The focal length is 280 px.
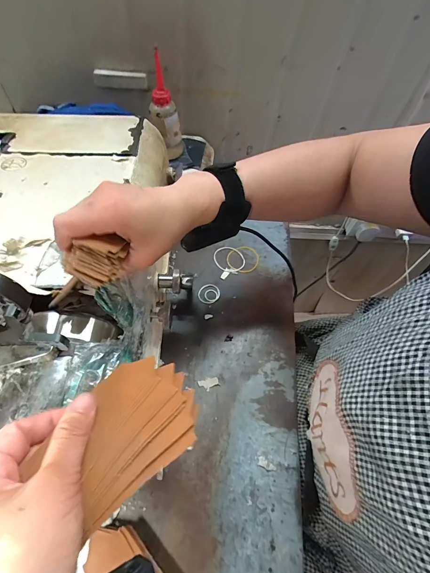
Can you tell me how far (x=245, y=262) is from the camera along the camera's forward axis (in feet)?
1.568

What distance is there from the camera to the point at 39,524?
12.3cm

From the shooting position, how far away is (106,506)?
0.507 feet

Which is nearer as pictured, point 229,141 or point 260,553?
point 260,553

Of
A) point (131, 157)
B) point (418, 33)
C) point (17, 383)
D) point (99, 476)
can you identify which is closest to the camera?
point (99, 476)

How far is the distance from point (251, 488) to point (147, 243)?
282 millimetres

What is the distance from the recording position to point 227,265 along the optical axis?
46.8 centimetres

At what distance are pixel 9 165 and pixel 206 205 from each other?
0.295m

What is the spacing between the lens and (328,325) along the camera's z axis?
43.2 centimetres

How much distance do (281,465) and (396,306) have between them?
0.218 meters

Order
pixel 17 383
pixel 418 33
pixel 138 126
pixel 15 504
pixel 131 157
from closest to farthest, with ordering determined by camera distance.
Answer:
1. pixel 15 504
2. pixel 17 383
3. pixel 131 157
4. pixel 138 126
5. pixel 418 33

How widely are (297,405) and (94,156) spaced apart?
0.423 metres

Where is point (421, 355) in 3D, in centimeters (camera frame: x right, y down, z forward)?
(13.2, 4.4, 18.4)

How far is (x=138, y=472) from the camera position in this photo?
16.6 centimetres

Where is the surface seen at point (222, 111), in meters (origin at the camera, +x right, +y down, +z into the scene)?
(0.015, -0.367, 0.605)

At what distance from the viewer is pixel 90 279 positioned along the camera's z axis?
223 millimetres

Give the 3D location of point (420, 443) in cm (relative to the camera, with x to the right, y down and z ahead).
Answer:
(12.0, 9.2, 16.7)

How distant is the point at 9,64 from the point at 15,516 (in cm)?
78.4

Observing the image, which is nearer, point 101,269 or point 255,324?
point 101,269

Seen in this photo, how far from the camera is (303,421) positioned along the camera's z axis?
1.127 feet

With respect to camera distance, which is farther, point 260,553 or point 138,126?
point 138,126

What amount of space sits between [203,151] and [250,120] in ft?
0.389

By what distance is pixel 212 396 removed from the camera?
0.356m
